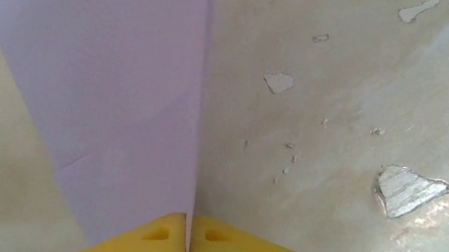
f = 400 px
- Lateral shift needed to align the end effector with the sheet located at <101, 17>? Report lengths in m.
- left 0.026 meters
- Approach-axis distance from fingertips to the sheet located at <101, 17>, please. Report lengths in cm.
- approx. 4.7 centimeters
